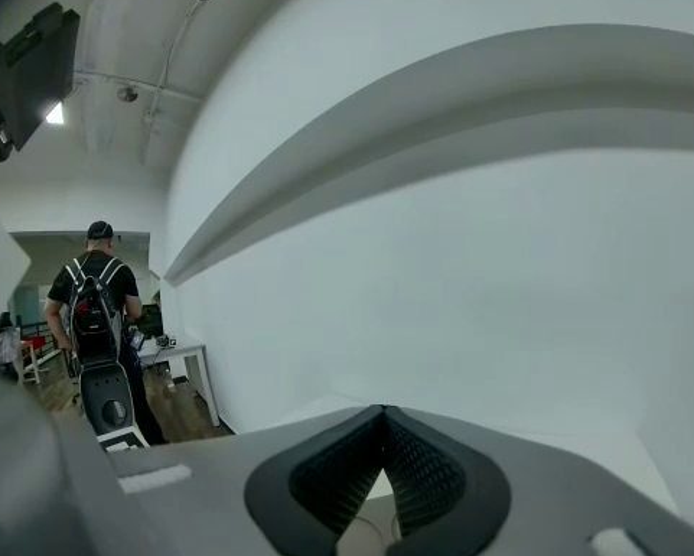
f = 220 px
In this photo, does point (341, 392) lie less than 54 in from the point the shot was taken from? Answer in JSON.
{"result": true}
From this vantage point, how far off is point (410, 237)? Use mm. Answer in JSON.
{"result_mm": 467}
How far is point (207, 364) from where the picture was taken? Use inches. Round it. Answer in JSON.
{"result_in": 64}
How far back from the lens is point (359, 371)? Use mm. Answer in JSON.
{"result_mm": 556}
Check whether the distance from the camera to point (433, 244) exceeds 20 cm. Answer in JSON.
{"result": true}
